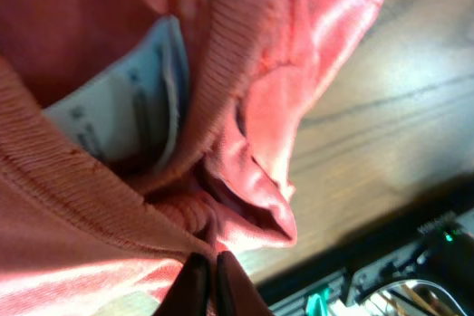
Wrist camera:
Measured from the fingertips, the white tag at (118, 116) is 6.8 cm away.
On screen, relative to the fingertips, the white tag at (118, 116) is higher.
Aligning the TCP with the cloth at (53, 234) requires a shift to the left.
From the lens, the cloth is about 10.9 cm away.
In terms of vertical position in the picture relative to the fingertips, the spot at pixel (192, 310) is further down.
